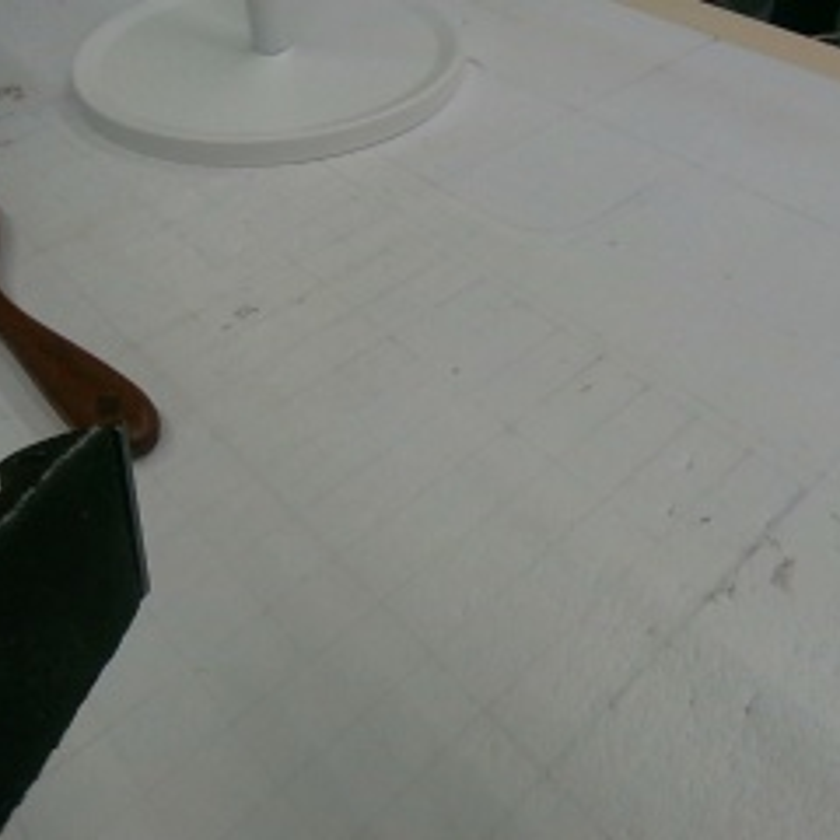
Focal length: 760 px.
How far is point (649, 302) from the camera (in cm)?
28.3
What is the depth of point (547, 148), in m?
0.356
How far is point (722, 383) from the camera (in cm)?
25.6
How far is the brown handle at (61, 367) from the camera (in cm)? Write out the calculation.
True size ≈ 1.8 cm
Opposite edges: (44, 393), (76, 347)
Size in the image = sqrt((76 - 44)^2 + (393 - 347)^2) = 56 px
Distance = focal length * true size / size in the image = 760 * 1.8 / 56 = 24.4 cm
